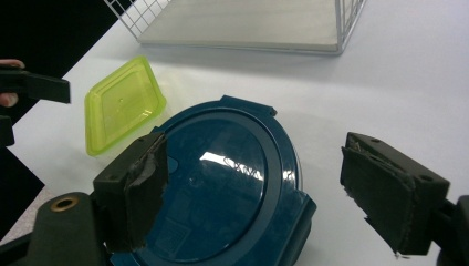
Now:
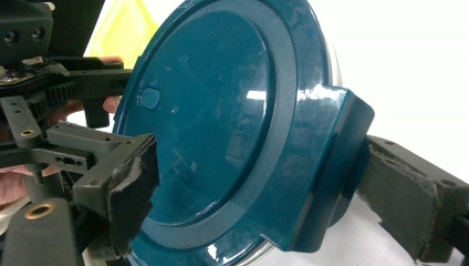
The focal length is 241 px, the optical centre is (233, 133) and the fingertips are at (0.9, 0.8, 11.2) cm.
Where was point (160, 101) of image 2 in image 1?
[178, 169]
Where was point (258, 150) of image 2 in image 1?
[256, 214]
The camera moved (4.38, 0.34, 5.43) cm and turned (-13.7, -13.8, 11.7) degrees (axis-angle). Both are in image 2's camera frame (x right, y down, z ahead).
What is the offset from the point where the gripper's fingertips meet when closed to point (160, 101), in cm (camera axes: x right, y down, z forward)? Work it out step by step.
Match in image 1: (178, 169)
Lens distortion: small
Without the rotation = (178, 169) rotated by (13.7, 13.8, -11.7) degrees = (239, 115)
Parallax in x = 239 − 160 = 79 px
Pixels from centre = 239 − 233 = 6 px
Depth = (focal length × move right − pixels from centre × move ahead) / parallax = (241 × 4.38 − 6 × 5.43) / 79 = (1055.58 − 32.58) / 79 = 1023 / 79 = 12.9 cm
Right of the camera = (x − centre x) × depth / focal length = (160 − 233) × 12.9 / 241 = -3.9 cm
Down from the camera = (y − centre y) × depth / focal length = (101 − 133) × 12.9 / 241 = -1.7 cm
From the fingertips = (right, down, depth) − fingertips = (-3.9, -1.7, 12.9) − (0.9, 0.8, 11.2) = (-4.8, -2.5, 1.7) cm
Between the fingers? no
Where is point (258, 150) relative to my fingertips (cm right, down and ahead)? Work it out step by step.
Match in image 1: (256, 214)
Lens distortion: small
Without the rotation = (256, 214) rotated by (13.7, 13.8, -11.7) degrees = (325, 144)
Parallax in x = 325 − 258 = 67 px
Pixels from centre = 325 − 233 = 92 px
Depth = (focal length × move right − pixels from centre × move ahead) / parallax = (241 × 4.38 − 92 × 5.43) / 67 = (1055.58 − 499.56) / 67 = 556.02 / 67 = 8.3 cm
Right of the camera = (x − centre x) × depth / focal length = (258 − 233) × 8.3 / 241 = 0.9 cm
Down from the camera = (y − centre y) × depth / focal length = (150 − 133) × 8.3 / 241 = 0.6 cm
From the fingertips = (right, down, depth) − fingertips = (0.9, 0.6, 8.3) − (0.9, 0.8, 11.2) = (0.0, -0.2, -2.9) cm
Between the fingers? maybe
